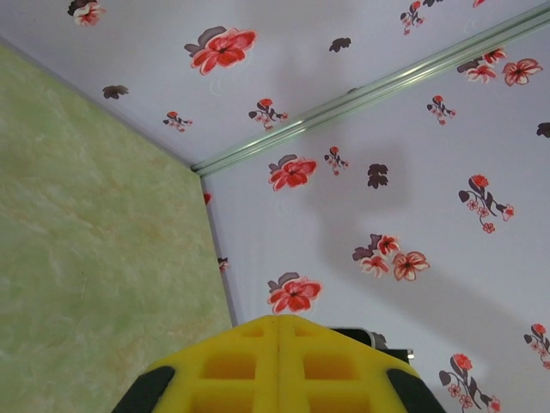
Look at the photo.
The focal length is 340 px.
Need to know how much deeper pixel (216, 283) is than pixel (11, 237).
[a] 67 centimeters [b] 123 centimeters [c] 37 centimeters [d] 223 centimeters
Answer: [c]
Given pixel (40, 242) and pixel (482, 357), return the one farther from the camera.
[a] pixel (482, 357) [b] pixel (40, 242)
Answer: [a]
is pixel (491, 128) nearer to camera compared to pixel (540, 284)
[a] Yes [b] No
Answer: [b]
